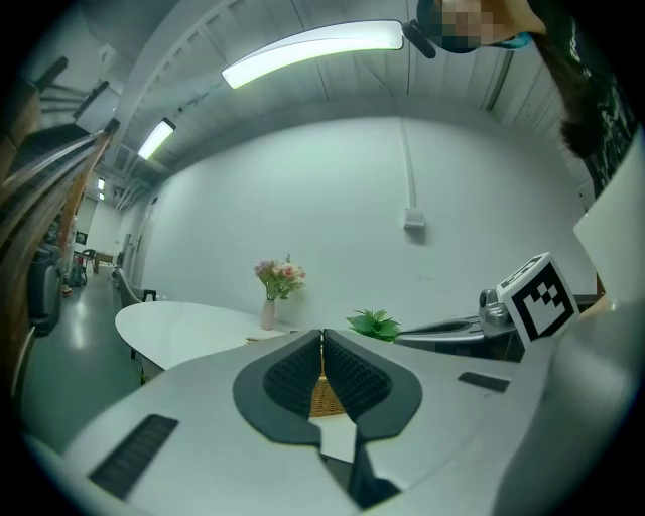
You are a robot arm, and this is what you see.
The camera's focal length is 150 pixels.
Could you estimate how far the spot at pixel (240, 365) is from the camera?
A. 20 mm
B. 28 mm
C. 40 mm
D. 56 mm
D. 56 mm
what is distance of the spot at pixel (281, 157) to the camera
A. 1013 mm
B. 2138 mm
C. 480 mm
A. 1013 mm
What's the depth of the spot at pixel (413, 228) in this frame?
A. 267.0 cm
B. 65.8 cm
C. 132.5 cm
B. 65.8 cm
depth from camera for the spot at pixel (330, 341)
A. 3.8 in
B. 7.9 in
A. 3.8 in
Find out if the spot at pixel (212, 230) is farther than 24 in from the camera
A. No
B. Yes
B. Yes
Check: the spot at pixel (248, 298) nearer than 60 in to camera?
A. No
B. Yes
B. Yes
